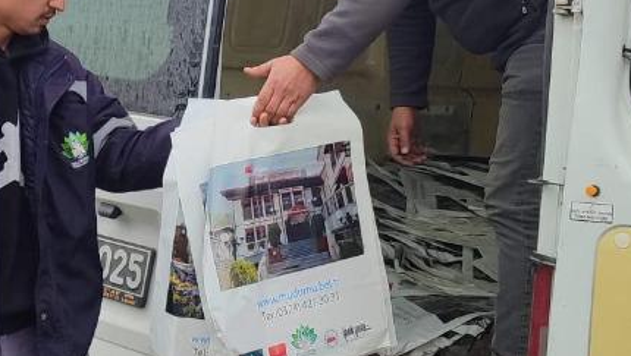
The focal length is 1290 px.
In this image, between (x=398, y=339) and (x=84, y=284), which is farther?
(x=398, y=339)

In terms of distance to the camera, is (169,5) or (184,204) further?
(169,5)

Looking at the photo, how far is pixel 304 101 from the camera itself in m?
3.25

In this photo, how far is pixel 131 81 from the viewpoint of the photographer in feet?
13.0

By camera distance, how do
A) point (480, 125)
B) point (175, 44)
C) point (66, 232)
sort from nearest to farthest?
1. point (66, 232)
2. point (175, 44)
3. point (480, 125)

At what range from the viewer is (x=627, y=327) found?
8.46ft

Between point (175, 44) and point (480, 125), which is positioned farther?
point (480, 125)

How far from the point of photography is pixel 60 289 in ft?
10.1

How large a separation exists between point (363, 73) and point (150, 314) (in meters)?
2.21

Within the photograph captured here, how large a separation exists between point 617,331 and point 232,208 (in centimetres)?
98

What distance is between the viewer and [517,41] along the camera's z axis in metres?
3.80

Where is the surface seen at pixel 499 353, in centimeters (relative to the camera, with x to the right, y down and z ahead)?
(50, 48, 361)

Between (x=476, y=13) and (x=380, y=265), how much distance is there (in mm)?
874

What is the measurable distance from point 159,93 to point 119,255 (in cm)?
51

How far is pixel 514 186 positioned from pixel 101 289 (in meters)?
1.14

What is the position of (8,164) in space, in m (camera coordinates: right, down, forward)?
(-0.72, -0.03, 2.97)

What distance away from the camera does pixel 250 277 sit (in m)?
3.14

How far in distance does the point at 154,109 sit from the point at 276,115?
77 centimetres

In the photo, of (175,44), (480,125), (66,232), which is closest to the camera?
(66,232)

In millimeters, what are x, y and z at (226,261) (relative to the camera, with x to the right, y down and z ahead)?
(-215, 203, 3125)

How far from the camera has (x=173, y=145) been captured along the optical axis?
3188 millimetres

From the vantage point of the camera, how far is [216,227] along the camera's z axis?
3122 millimetres

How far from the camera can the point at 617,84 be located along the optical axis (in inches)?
103
